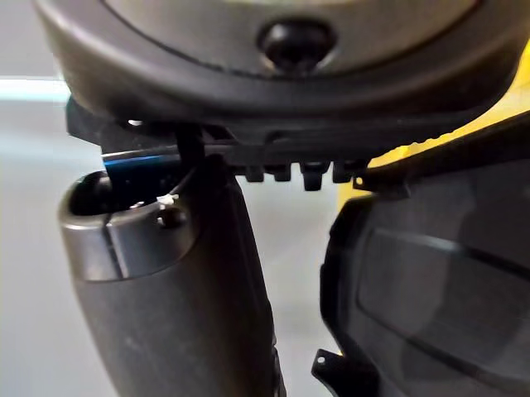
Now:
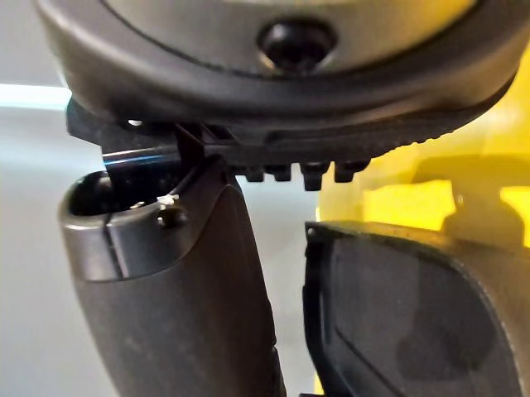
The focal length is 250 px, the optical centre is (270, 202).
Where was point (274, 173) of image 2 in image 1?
on the gripper
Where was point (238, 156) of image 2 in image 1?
on the gripper
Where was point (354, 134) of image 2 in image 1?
on the gripper
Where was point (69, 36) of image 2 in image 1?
on the gripper
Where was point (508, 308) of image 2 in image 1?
out of view
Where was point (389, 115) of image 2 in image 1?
on the gripper
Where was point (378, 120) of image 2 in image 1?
on the gripper
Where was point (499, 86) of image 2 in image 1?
on the gripper
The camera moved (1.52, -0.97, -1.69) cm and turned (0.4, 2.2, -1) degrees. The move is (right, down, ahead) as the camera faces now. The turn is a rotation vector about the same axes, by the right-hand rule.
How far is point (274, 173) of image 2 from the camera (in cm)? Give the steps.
Same point in image 1: it moves with the camera, so can't triangulate
Depth by eye ≈ 10.7 cm
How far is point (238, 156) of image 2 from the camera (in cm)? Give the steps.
Same point in image 1: it moves with the camera, so can't triangulate
Depth by eye ≈ 8.3 cm
